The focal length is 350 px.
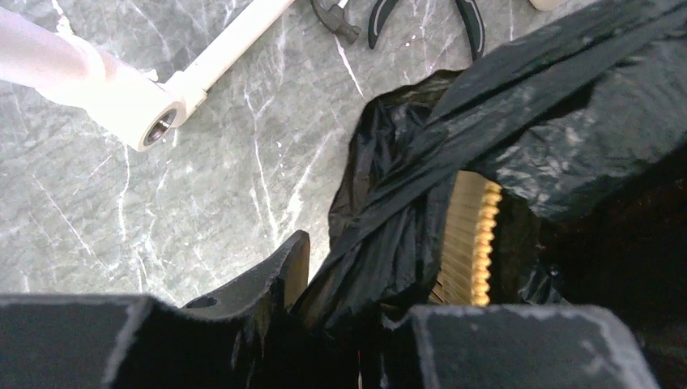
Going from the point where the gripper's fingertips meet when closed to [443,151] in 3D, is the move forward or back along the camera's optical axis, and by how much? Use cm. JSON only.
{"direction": "back", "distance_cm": 6.7}

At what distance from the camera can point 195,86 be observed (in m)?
0.315

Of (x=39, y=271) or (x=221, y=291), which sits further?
(x=39, y=271)

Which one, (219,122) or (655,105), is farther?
(219,122)

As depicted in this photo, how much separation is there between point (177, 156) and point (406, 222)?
0.318 meters

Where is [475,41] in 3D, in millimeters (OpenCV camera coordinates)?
(145, -168, 377)

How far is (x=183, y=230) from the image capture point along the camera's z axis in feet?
1.149

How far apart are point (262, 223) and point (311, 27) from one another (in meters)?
0.206

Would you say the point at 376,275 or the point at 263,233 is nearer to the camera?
the point at 376,275

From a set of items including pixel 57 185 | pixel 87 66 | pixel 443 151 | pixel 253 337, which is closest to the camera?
pixel 253 337

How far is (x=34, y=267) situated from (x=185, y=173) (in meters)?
0.166

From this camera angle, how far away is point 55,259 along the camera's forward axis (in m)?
0.332

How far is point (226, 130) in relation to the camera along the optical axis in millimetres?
348

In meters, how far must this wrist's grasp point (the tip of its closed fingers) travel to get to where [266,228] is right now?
0.228

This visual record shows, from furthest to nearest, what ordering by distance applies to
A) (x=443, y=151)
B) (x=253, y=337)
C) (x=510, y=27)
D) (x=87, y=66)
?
(x=510, y=27), (x=87, y=66), (x=443, y=151), (x=253, y=337)

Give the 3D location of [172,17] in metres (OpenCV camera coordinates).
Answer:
(-0.162, -0.171, 0.330)

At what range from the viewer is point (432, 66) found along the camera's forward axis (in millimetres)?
380

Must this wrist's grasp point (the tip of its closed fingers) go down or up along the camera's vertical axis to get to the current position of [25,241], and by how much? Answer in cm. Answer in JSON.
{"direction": "down", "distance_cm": 2.4}

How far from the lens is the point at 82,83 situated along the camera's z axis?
164 millimetres

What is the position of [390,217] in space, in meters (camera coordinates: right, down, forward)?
(0.012, 0.005, 0.085)

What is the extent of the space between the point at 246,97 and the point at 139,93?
0.168 metres

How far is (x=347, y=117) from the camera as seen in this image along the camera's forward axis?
1.210 ft

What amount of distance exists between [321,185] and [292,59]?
0.432ft

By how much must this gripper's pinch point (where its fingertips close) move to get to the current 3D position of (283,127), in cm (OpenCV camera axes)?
(-5.4, -8.8, 20.9)

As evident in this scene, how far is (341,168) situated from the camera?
1.223 ft

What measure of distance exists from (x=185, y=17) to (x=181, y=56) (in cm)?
3.7

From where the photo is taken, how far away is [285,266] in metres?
0.101
